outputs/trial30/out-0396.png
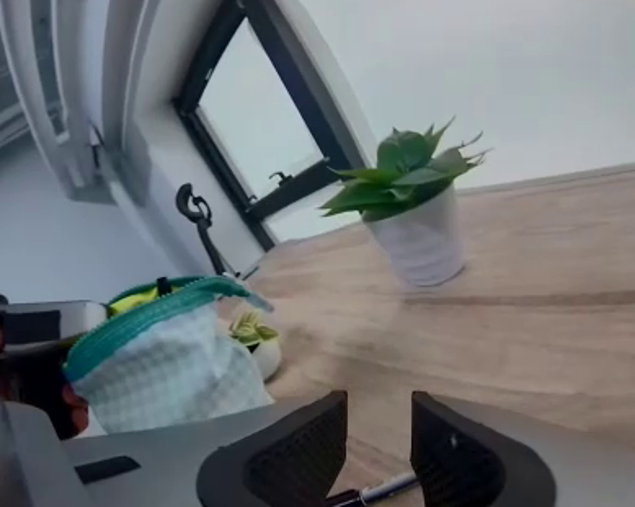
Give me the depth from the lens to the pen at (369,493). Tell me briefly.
Approximately 10.5 cm.
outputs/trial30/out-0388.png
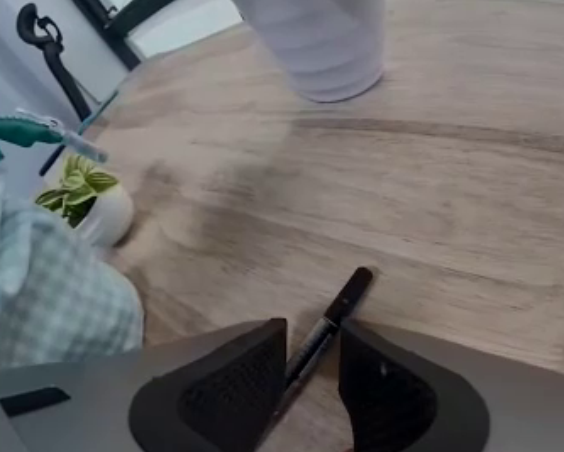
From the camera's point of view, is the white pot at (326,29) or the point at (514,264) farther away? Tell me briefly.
I'd go with the white pot at (326,29).
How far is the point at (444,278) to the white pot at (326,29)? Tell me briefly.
Estimated: 14.6 cm.
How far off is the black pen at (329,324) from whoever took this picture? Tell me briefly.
I'd estimate 12.2 cm.
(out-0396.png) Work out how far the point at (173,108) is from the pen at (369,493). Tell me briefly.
Looks like 187.8 cm.
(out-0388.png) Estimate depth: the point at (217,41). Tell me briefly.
Somewhere near 41.1 cm.
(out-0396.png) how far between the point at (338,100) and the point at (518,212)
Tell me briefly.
approx 80.2 cm
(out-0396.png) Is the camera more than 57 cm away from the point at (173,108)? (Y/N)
Y
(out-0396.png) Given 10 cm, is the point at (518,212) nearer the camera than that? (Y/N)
N
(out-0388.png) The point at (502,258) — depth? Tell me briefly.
The camera is 8.8 cm from the point at (502,258).
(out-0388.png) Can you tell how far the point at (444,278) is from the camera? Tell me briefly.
Roughly 9.8 cm.
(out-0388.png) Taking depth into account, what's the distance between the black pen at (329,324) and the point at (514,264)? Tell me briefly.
Looks like 8.9 cm.
